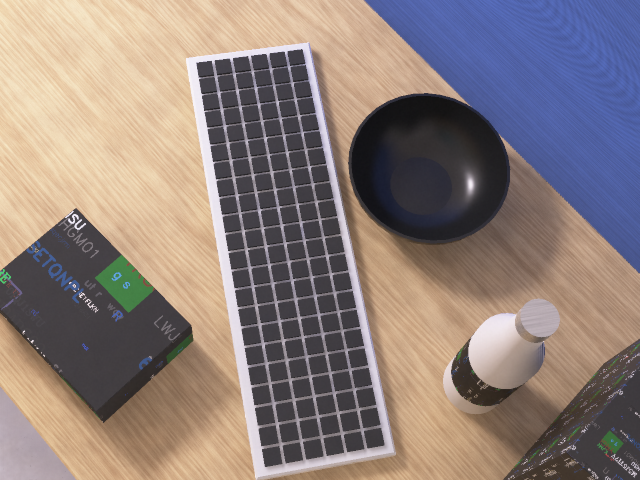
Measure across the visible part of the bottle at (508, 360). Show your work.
Real size ≈ 5.7 cm
Opposite edges: (477, 329), (527, 379)
Size in the image = √((527 - 477)² + (379 - 329)²) = 71 px
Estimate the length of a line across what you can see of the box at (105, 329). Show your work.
Real size ≈ 16.4 cm
Opposite edges: (28, 247), (151, 378)
Size in the image = √((151 - 28)² + (378 - 247)²) = 180 px
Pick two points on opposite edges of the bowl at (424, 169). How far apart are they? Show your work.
Real size ≈ 15.6 cm
Opposite edges: (349, 169), (509, 169)
Size in the image = 509 - 349 = 160 px
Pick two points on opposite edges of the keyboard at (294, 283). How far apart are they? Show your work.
Real size ≈ 43.2 cm
Opposite edges: (256, 49), (325, 467)
Size in the image = √((325 - 256)² + (467 - 49)²) = 424 px
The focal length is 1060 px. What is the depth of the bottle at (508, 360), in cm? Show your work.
Distance from the camera = focal length × real size / size in the image = 1060 × 5.7 / 71 = 85.1 cm
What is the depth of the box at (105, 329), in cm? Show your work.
Distance from the camera = focal length × real size / size in the image = 1060 × 16.4 / 180 = 96.6 cm
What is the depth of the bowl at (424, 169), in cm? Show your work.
Distance from the camera = focal length × real size / size in the image = 1060 × 15.6 / 160 = 103.3 cm
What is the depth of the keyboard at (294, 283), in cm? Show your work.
Distance from the camera = focal length × real size / size in the image = 1060 × 43.2 / 424 = 108.0 cm
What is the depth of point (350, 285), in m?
1.02
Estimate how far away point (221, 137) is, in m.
1.06
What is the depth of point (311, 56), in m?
1.10
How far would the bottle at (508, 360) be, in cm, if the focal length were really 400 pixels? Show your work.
Distance from the camera = focal length × real size / size in the image = 400 × 5.7 / 71 = 32.1 cm
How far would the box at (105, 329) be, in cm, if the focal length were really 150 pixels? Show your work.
Distance from the camera = focal length × real size / size in the image = 150 × 16.4 / 180 = 13.7 cm
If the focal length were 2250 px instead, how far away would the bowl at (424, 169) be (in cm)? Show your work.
Distance from the camera = focal length × real size / size in the image = 2250 × 15.6 / 160 = 219.4 cm
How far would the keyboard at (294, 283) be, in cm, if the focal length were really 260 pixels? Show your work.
Distance from the camera = focal length × real size / size in the image = 260 × 43.2 / 424 = 26.5 cm
